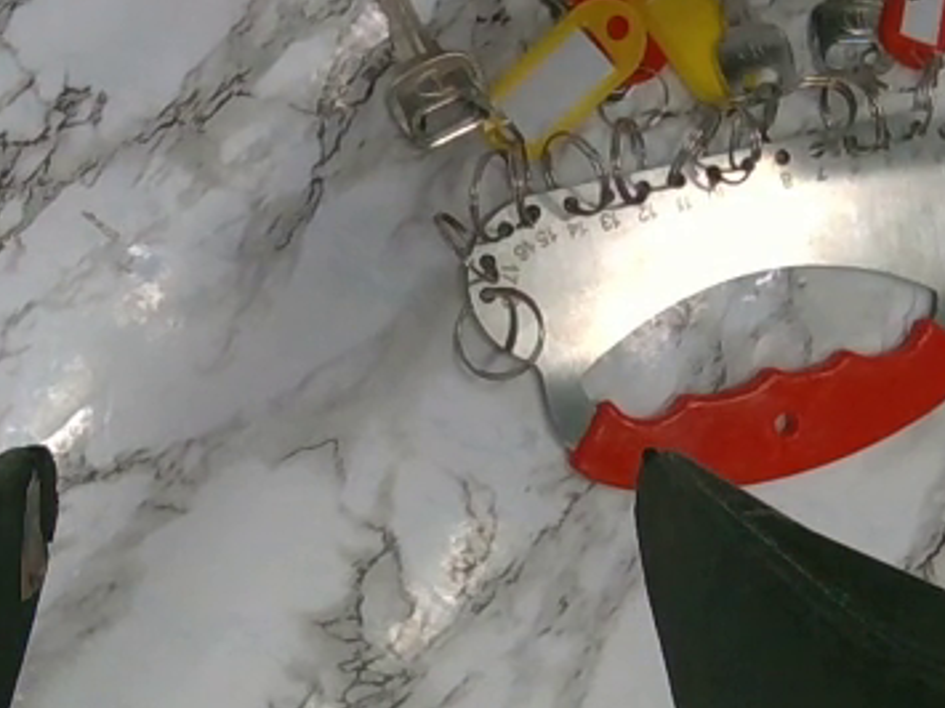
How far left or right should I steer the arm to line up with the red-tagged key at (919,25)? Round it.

15 centimeters right

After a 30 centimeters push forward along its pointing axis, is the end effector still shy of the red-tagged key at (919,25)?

nope

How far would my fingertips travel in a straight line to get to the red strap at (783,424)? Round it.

18 centimeters

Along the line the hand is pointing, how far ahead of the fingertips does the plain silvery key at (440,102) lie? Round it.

14 centimeters

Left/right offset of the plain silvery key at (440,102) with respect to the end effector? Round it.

2 centimeters right

